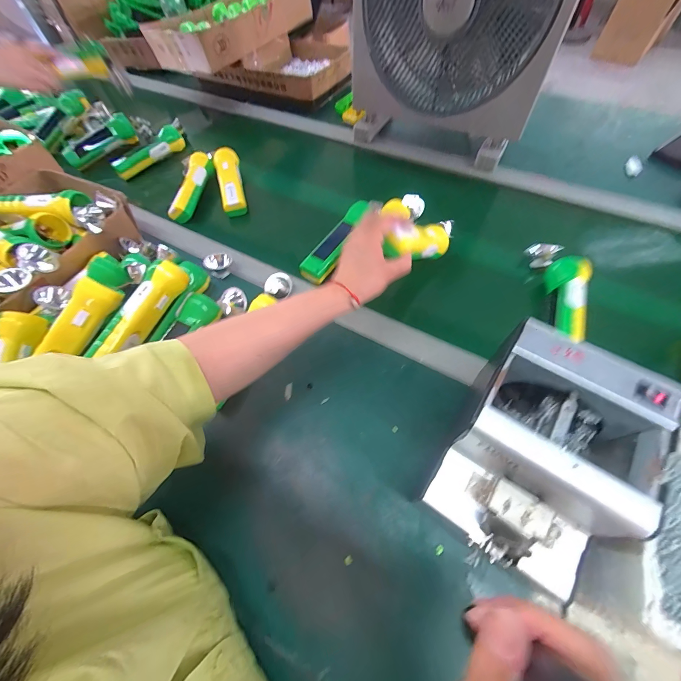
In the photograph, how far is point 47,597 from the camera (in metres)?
0.173

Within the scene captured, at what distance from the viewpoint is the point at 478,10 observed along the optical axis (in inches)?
18.93

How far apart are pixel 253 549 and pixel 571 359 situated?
1.167 ft

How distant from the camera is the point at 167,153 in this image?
712 mm

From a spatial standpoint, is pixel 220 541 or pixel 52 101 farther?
pixel 52 101

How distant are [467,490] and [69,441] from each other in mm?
303

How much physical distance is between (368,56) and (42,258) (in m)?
0.721

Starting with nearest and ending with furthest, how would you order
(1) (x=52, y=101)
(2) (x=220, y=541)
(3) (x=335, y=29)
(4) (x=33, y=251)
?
(2) (x=220, y=541)
(4) (x=33, y=251)
(1) (x=52, y=101)
(3) (x=335, y=29)

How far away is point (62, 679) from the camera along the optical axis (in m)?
0.147

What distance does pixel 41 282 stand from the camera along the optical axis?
0.444 m

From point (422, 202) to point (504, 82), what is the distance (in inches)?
9.58

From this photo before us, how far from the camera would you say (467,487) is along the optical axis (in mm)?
271

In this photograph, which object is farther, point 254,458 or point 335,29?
point 335,29

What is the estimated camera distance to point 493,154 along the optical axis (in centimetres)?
61.2

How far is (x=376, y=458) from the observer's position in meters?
0.361

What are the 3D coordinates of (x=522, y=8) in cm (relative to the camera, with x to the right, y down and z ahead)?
(28.1, -51.4, 47.4)

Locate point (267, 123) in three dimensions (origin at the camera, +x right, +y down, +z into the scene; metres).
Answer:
(-0.193, -0.571, 0.807)

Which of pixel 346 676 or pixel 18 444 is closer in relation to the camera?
pixel 18 444

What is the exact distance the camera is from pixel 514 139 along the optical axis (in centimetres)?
61.5

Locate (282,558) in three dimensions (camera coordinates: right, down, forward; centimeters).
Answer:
(-6.1, 22.7, 31.9)

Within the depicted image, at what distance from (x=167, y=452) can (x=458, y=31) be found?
0.738 m

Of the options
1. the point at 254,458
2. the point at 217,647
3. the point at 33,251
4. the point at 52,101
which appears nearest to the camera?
the point at 217,647

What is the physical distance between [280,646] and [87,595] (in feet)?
0.609
